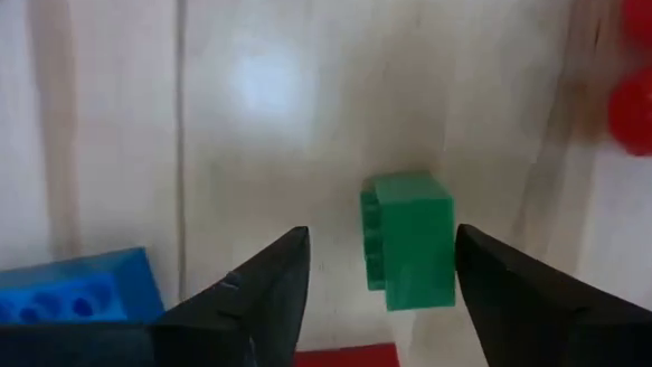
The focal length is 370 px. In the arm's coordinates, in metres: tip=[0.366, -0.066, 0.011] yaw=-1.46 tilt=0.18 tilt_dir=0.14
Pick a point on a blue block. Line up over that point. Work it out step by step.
Blue block: at (97, 288)
Where the gripper would land: (391, 244)
Offset right in the image ≈ -0.092 m
Offset up in the image ≈ -0.016 m
Image right, in the arm's axes = (cos(yaw), sin(yaw)) = (cos(-1.46), sin(-1.46)) = (0.111, -0.994)
Image up, in the arm's axes = (-sin(yaw), cos(yaw)) = (0.994, 0.111)
Move = offset right · image right + offset up · image up = -0.092 · (0.111, -0.994) + (-0.016) · (0.994, 0.111) = (-0.026, 0.090) m
Goal = tip + move = (0.366, -0.066) + (-0.026, 0.090) = (0.340, 0.024) m
Length of the move = √((-0.026)² + 0.090²) = 0.094 m
Already lined up (within 0.02 m)? 0.094 ≥ 0.02, so no
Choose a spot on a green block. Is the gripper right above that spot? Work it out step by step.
Green block: at (406, 201)
Where the gripper would land: (391, 244)
Offset right in the image ≈ 0.003 m
Offset up in the image ≈ 0.016 m
Image right, in the arm's axes = (cos(yaw), sin(yaw)) = (cos(-1.46), sin(-1.46)) = (0.111, -0.994)
Image up, in the arm's axes = (-sin(yaw), cos(yaw)) = (0.994, 0.111)
Move = offset right · image right + offset up · image up = 0.003 · (0.111, -0.994) + 0.016 · (0.994, 0.111) = (0.016, -0.001) m
Goal = tip + move = (0.366, -0.066) + (0.016, -0.001) = (0.382, -0.067) m
Length of the move = √(0.016² + (-0.001)²) = 0.016 m
Lined up (within 0.02 m)? 0.016 < 0.02, so yes
